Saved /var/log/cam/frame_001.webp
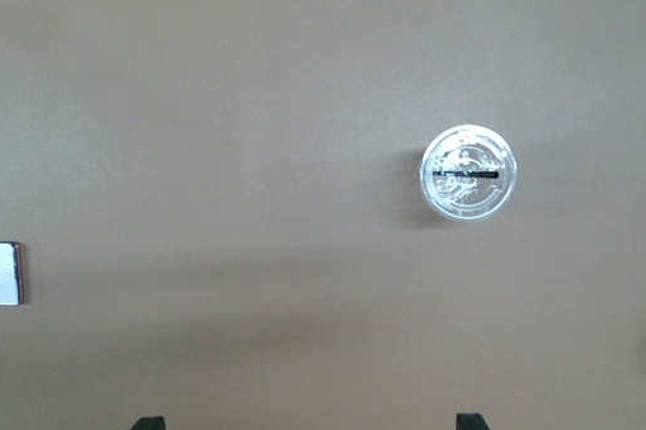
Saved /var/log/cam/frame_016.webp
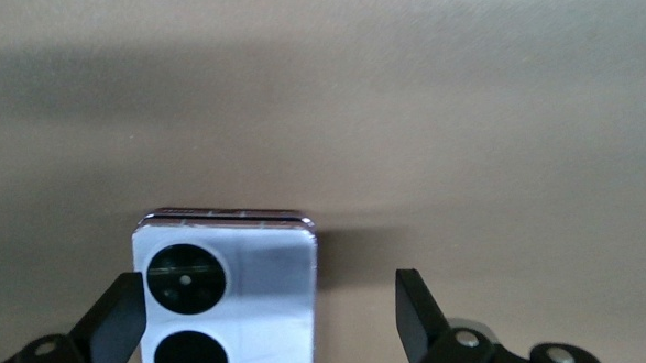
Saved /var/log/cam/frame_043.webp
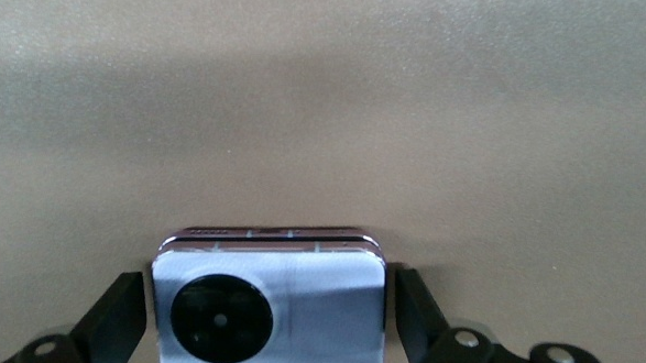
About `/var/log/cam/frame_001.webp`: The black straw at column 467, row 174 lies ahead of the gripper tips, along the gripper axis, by 346 millimetres.
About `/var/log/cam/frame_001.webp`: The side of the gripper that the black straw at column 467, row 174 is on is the right.
